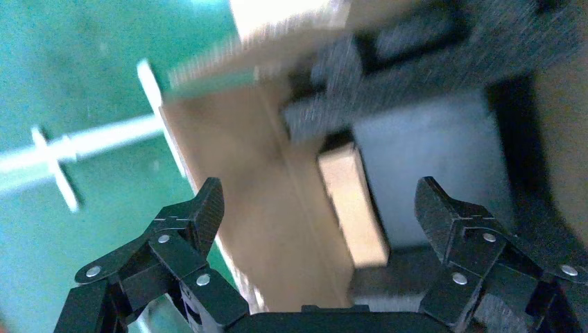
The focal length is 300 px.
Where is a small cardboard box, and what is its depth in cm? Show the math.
Pixel: (353, 208)
Opposite edges: (335, 213), (371, 202)
Size in pixels = sqrt((371 - 335)^2 + (213 - 202)^2) = 38 px
Physical size: about 5.3 cm
Depth = focal length * physical size / size in pixels = 300 * 5.3 / 38 = 41.8 cm
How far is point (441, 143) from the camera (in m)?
0.38
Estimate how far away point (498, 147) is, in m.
0.36
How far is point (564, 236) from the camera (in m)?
0.35
